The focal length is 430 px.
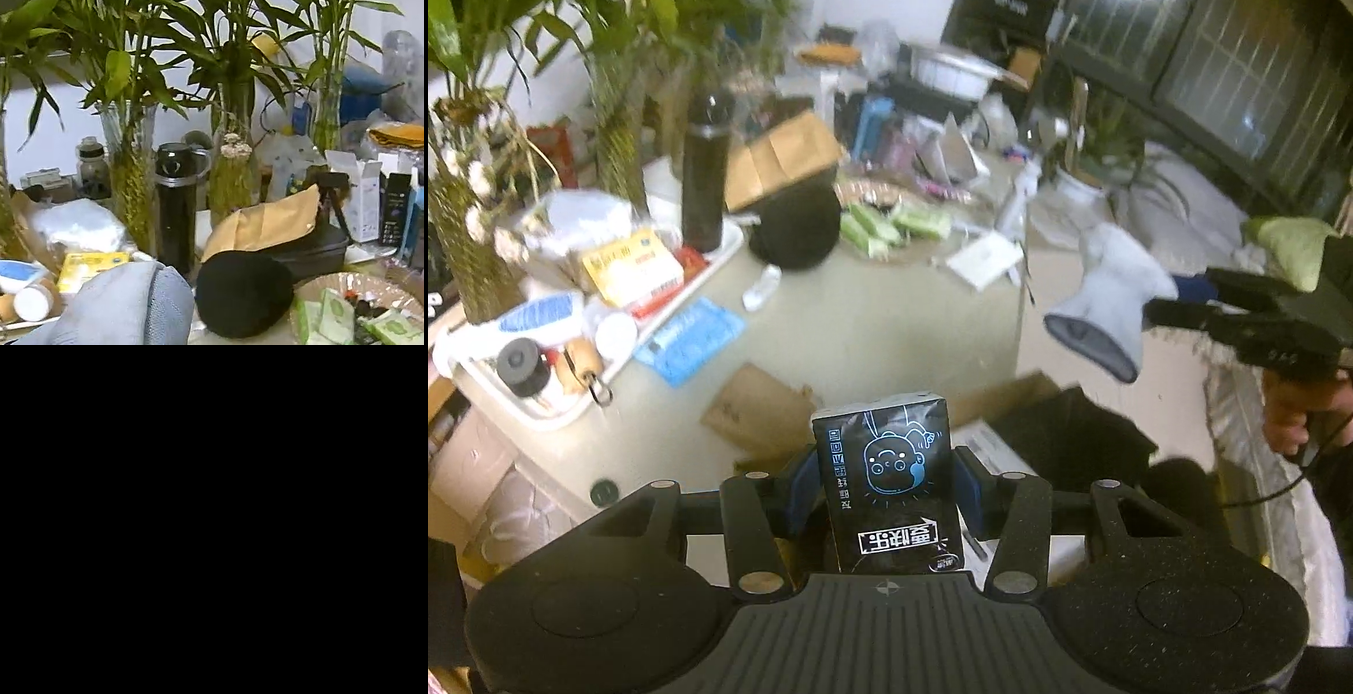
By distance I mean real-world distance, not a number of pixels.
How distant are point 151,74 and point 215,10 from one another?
20.2 cm

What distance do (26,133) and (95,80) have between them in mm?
594

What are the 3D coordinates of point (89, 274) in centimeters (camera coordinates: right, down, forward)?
(-19.4, 16.0, 65.7)

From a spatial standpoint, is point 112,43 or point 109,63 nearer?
point 109,63

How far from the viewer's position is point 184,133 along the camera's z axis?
4.243 ft

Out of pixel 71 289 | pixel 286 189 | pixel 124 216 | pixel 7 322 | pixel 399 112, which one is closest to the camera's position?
pixel 7 322

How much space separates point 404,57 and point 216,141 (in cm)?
95.1

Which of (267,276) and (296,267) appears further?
(296,267)

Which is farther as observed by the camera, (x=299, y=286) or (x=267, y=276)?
(x=299, y=286)

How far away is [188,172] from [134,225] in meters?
0.198

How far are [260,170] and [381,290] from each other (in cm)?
36.0

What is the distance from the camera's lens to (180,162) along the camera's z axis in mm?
627

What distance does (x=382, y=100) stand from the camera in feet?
4.576

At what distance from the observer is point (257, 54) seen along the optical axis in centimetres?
87.4

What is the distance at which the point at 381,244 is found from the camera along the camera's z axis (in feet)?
2.779

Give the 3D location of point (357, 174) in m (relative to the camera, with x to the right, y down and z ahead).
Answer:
(0.286, -0.006, 0.827)

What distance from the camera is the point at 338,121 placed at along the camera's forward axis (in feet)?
3.106

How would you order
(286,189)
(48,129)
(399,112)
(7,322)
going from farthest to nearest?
1. (399,112)
2. (48,129)
3. (286,189)
4. (7,322)

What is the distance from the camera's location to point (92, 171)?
1.090m

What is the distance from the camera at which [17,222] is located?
0.695 m

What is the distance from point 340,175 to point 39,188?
691mm

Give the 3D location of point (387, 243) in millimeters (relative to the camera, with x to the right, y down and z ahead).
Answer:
(367, 128, 841)

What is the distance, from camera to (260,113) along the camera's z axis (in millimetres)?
1400
